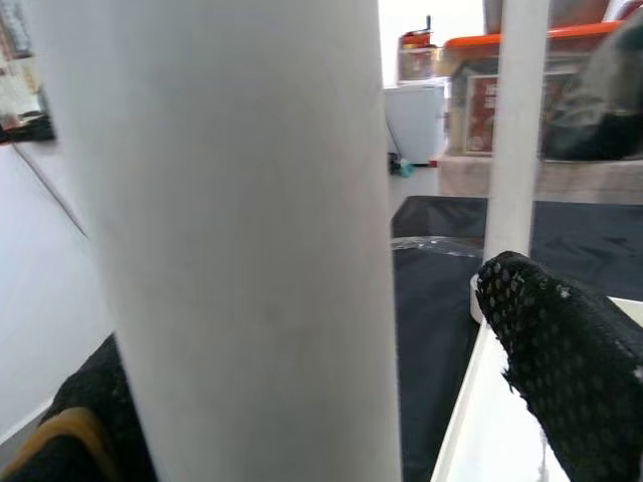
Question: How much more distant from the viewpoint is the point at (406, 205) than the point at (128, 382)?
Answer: 59.2 cm

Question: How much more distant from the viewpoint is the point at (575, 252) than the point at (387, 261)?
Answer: 38.7 cm

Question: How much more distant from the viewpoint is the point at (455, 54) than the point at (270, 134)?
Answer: 91.3 cm

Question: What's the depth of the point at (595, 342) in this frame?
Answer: 6.4 cm

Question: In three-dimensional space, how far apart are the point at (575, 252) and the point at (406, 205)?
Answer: 26.0 cm

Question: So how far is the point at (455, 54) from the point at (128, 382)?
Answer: 106.6 cm

